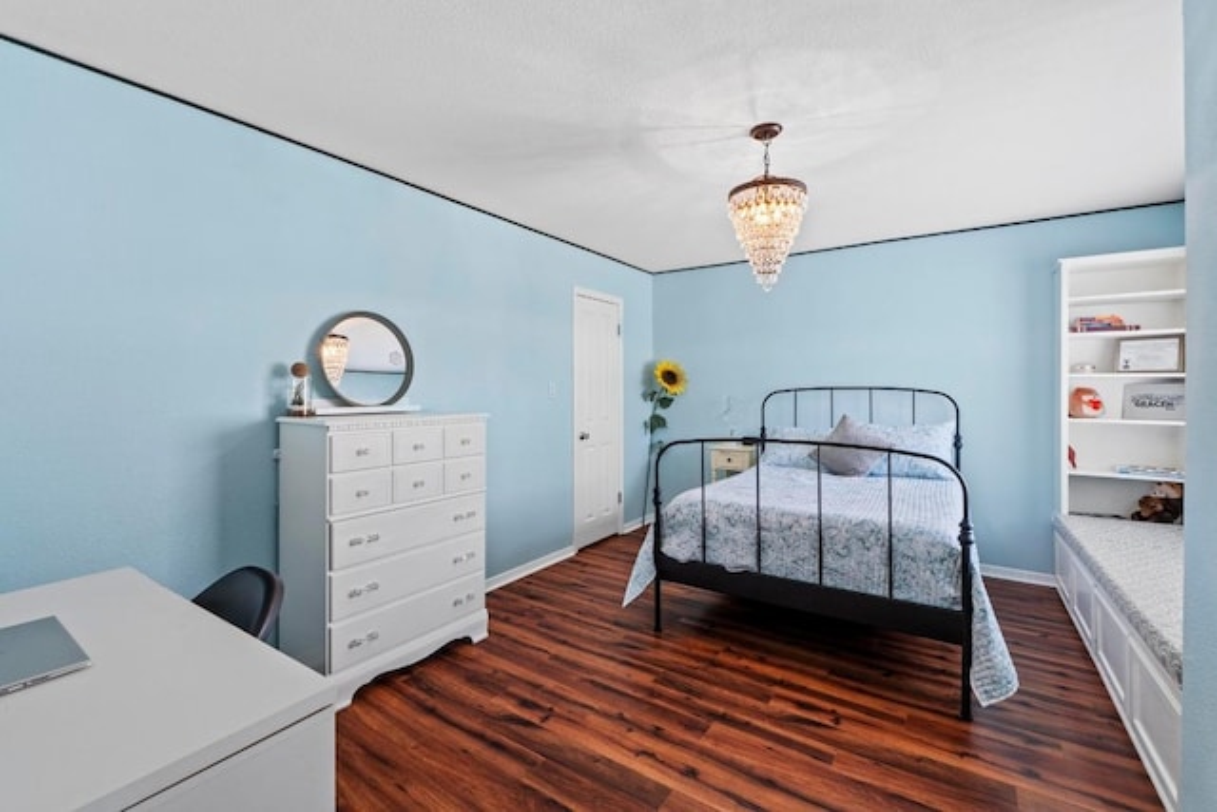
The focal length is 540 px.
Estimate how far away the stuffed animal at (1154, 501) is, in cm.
318.9
